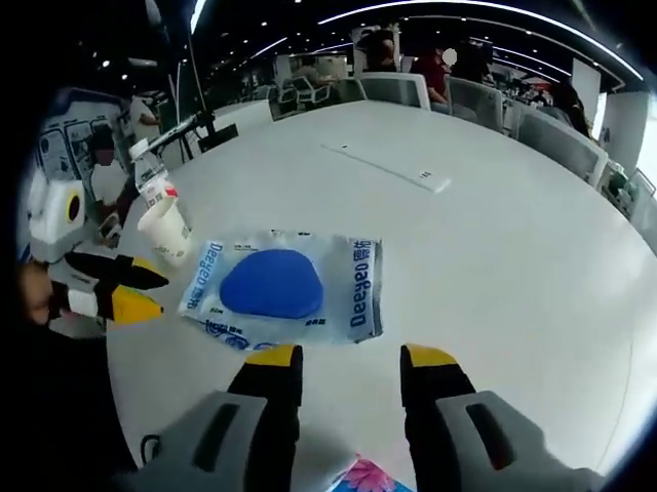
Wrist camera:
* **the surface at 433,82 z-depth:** 1427 millimeters
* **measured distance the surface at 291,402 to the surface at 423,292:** 169 millimeters
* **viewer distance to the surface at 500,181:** 351 millimeters
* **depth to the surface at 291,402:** 66 millimeters
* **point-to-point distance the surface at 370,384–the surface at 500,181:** 441 millimeters
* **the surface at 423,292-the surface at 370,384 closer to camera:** the surface at 370,384
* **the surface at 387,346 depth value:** 170 millimeters
